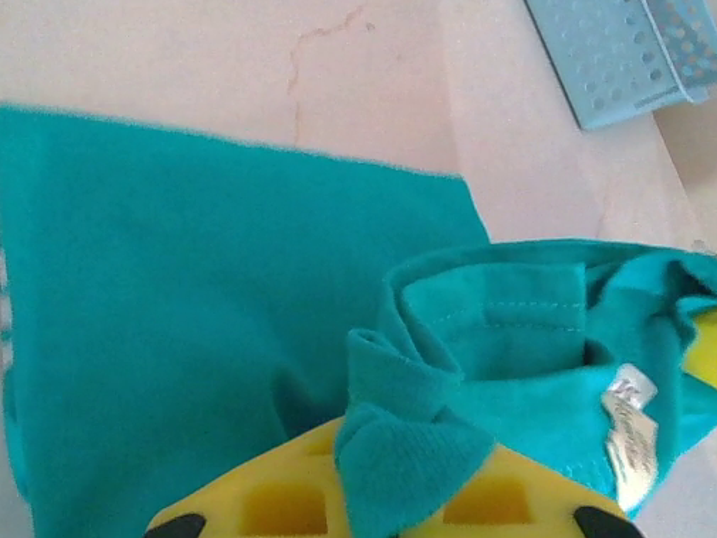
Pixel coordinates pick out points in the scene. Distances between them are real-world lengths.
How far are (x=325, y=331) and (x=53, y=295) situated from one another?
94mm

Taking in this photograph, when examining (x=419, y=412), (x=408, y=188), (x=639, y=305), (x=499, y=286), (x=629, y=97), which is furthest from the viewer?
(x=629, y=97)

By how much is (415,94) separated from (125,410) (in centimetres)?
23.1

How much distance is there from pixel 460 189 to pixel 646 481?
201 millimetres

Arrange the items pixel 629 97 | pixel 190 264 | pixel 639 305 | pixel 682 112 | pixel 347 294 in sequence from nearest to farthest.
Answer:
pixel 639 305 → pixel 190 264 → pixel 347 294 → pixel 629 97 → pixel 682 112

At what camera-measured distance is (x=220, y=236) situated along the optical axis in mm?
203

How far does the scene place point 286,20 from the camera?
267 millimetres

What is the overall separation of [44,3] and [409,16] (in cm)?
21.0

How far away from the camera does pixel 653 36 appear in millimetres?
386

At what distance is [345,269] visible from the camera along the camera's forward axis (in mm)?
235

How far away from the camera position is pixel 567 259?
138 millimetres

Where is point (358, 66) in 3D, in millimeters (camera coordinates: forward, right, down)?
(293, 0, -108)

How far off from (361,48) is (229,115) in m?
0.102

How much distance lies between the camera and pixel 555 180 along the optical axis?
401 millimetres

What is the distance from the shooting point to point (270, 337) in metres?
0.204

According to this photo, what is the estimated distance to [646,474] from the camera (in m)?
0.133

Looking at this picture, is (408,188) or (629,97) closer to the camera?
(408,188)

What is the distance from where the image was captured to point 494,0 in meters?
0.414

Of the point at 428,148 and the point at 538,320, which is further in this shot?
the point at 428,148

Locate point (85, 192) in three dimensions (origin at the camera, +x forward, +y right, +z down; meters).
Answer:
(0.177, -0.085, -0.024)

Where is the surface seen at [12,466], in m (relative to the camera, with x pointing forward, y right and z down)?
(0.154, -0.092, 0.052)

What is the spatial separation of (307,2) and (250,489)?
0.266 meters
